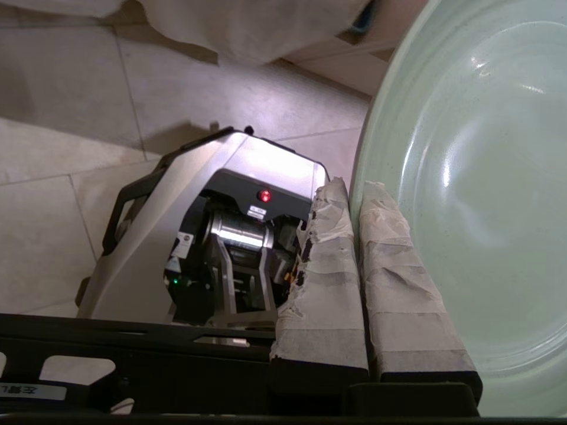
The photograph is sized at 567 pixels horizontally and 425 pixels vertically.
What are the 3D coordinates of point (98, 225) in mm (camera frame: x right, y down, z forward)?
(-469, 33, 1027)

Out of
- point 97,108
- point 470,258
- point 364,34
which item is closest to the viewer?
point 470,258

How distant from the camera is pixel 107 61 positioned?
36.98 inches

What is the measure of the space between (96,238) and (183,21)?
61.1cm

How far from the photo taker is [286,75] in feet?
3.537

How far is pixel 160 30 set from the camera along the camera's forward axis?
73.6cm

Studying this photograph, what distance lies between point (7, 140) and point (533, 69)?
1060 mm

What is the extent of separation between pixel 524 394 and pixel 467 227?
8.5 centimetres

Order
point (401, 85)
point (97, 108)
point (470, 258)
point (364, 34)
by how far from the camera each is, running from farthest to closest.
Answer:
1. point (97, 108)
2. point (364, 34)
3. point (470, 258)
4. point (401, 85)

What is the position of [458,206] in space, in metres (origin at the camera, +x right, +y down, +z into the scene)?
(0.072, -0.003, 0.151)

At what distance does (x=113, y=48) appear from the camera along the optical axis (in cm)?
93.6

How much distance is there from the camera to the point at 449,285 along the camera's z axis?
0.156m

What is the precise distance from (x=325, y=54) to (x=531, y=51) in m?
0.707

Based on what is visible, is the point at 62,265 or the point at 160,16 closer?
the point at 160,16

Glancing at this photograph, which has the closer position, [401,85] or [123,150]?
[401,85]

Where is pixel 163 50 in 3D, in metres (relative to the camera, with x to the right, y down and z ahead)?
(-0.289, -0.398, 0.971)

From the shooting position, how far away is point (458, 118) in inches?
5.57

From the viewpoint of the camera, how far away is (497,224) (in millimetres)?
155

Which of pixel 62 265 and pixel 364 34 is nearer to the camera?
pixel 364 34

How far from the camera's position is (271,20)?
643mm

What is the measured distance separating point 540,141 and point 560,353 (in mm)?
101

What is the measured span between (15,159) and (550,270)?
1.071 metres

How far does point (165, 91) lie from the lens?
99.9 centimetres
